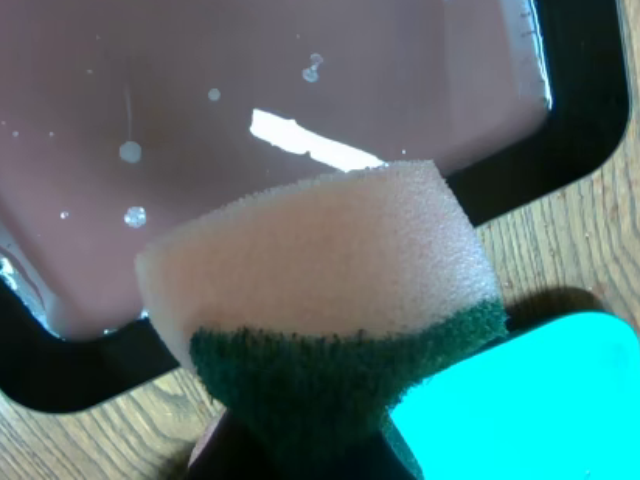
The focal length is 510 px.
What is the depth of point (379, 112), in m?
0.218
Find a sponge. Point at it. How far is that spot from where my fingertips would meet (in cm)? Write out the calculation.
Where the fingertips would meet: at (291, 380), depth ≈ 9.5 cm
Sponge: at (320, 291), depth ≈ 6.9 cm
Forward = object depth - fingertip depth = 6.9 - 9.5 = -2.6 cm
Right of the fingertips ≈ 0.4 cm
Down from the fingertips ≈ -2.1 cm
Distance = √(forward² + right² + down²) = √((-2.6)² + 0.4² + (-2.1)²) = 3.4 cm
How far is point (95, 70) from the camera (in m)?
0.191
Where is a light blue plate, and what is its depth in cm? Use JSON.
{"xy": [532, 412], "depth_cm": 30.4}
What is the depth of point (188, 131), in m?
0.206
